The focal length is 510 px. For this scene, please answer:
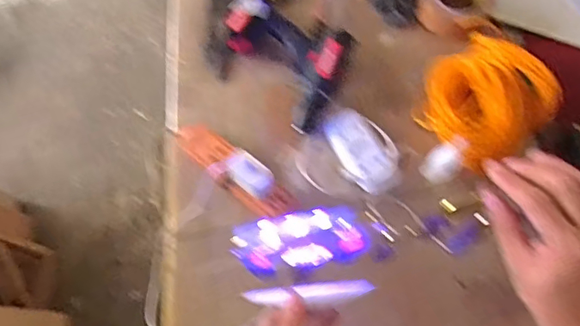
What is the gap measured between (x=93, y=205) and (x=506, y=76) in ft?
4.019

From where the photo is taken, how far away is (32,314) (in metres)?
1.292

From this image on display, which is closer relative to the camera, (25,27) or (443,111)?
(443,111)

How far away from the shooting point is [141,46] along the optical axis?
1.744 meters

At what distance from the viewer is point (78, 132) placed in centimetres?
162.7

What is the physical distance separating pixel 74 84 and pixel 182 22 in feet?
3.172

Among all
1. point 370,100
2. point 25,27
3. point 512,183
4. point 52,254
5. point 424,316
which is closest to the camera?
point 512,183

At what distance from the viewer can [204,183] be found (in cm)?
74.6

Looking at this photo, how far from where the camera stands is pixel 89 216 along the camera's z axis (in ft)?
4.984

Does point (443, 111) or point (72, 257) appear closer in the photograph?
point (443, 111)

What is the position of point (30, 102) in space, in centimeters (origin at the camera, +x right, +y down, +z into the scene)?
(-89.9, -20.8, 167.5)

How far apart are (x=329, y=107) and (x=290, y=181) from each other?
0.132m

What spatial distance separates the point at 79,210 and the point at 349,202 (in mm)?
1063

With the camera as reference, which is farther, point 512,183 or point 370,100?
point 370,100

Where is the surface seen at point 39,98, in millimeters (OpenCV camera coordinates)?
(-869, -223, 1682)

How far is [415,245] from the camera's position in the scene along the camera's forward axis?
2.344 feet

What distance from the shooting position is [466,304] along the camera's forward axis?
27.60 inches

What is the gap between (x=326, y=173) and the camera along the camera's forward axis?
774mm

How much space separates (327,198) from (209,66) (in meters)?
0.312

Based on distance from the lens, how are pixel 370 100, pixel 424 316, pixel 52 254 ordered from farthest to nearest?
pixel 52 254 > pixel 370 100 > pixel 424 316

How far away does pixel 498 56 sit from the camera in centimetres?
79.2

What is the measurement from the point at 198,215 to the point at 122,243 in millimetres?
864

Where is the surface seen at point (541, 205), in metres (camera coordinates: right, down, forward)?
(0.198, 0.031, 0.421)
